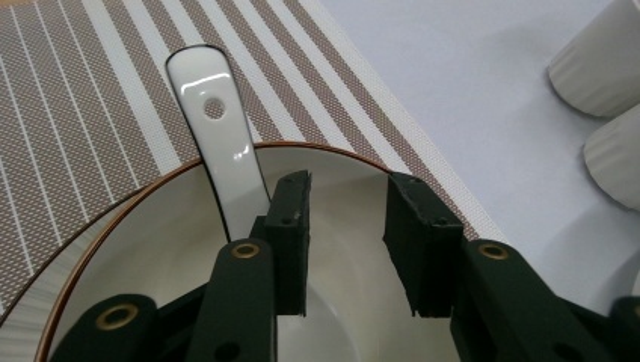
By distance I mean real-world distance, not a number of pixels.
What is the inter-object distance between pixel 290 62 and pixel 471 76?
133 millimetres

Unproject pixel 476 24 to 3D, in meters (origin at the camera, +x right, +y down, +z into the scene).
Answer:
(0.129, -0.129, 0.269)

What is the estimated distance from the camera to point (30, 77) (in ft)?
0.585

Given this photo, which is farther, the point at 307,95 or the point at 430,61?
the point at 430,61

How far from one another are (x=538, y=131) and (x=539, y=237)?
8.1 cm

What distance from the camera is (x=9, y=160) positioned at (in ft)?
0.516

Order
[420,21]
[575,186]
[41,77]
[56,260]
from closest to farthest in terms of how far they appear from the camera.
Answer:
[56,260] < [41,77] < [575,186] < [420,21]

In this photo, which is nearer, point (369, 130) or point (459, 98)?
point (369, 130)

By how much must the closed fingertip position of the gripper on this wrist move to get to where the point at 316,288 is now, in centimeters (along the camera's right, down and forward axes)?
(-1.1, 4.0, 3.1)

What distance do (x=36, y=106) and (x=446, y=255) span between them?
0.691 feet

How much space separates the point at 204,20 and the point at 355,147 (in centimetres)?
13.4

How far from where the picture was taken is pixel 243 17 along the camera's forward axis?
227 millimetres

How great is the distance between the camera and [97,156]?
6.52 inches

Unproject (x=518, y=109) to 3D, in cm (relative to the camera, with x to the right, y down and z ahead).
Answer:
(14.2, -5.2, 23.4)

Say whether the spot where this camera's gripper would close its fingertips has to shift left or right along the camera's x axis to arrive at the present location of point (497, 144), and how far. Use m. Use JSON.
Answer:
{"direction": "right", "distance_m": 0.108}

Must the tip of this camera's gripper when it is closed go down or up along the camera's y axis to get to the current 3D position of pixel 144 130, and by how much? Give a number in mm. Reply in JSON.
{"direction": "up", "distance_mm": 35}

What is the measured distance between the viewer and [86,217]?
15.2cm

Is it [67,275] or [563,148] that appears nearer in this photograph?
[67,275]

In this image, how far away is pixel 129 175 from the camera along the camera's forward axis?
0.538 ft

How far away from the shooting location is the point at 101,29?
0.660 feet

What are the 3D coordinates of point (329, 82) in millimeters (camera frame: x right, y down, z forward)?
(6, -65, 214)

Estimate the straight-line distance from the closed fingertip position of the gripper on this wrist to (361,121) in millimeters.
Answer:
102

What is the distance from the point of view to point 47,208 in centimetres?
15.1

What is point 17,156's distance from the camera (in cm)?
15.9

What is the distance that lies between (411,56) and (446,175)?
0.319 feet

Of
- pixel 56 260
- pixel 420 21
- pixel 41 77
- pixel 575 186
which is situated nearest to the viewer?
pixel 56 260

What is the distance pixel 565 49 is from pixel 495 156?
10.9 centimetres
